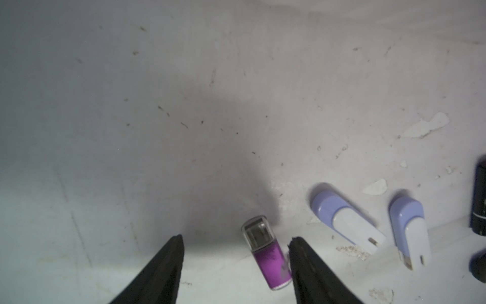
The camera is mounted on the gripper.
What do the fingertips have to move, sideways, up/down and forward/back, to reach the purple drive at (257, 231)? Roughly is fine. Should be 11 mm to the right, 1 mm up and 8 mm forward.
